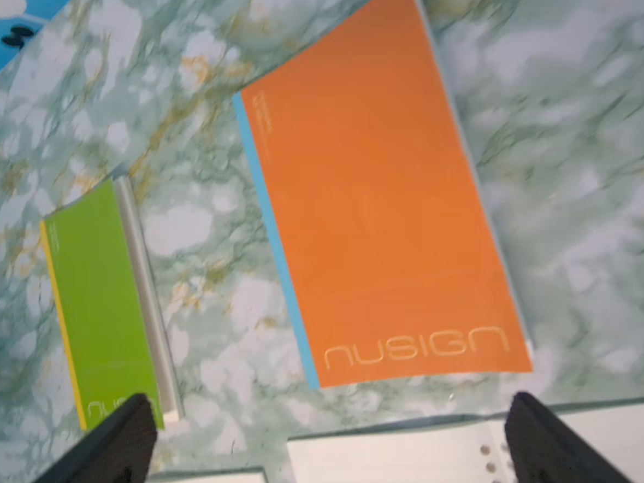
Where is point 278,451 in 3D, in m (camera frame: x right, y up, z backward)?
(-0.032, -0.144, -0.286)

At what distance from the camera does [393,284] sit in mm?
235

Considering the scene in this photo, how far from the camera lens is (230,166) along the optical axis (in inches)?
11.00

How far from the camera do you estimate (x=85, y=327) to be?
0.35 metres

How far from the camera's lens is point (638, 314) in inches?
7.57

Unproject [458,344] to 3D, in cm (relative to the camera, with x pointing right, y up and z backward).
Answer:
(7.9, -5.5, -22.0)

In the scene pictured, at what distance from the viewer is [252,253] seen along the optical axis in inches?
10.95

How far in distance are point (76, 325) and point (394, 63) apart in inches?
14.35

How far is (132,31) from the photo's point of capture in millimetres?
312

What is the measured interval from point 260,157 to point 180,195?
8.6cm

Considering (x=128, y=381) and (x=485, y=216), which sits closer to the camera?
(x=485, y=216)

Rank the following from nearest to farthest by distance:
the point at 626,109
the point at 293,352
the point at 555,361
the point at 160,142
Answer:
the point at 626,109, the point at 555,361, the point at 293,352, the point at 160,142

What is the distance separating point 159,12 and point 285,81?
0.480 ft

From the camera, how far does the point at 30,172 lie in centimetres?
38.8

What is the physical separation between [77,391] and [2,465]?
183mm

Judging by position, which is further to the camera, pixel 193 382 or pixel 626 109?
pixel 193 382

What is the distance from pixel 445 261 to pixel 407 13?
0.14 m

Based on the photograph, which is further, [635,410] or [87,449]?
[635,410]

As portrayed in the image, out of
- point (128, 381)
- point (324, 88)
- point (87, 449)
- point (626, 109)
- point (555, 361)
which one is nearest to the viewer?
point (87, 449)

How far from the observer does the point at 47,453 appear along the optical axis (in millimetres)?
403

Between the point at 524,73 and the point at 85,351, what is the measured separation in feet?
1.37

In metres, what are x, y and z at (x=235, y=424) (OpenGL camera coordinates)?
(-0.068, -0.133, -0.301)

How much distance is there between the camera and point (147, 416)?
9.4 centimetres
